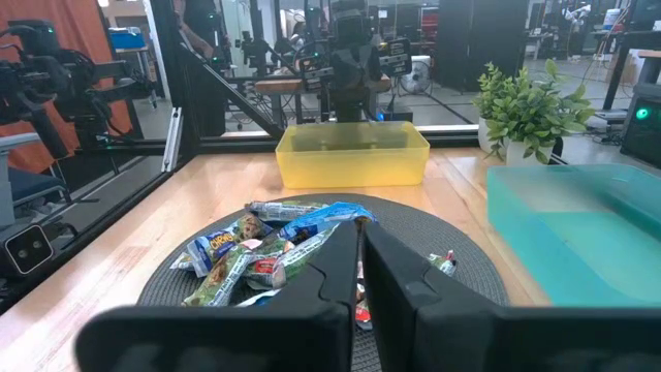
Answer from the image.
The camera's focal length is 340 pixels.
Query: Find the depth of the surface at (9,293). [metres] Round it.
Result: It's 0.35 m away.
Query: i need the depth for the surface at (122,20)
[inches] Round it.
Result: I'd say 145 in.
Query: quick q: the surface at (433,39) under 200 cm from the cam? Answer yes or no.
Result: no
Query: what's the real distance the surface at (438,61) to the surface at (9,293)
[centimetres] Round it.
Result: Roughly 511 cm in a straight line.
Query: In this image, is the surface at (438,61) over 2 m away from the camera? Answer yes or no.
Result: yes
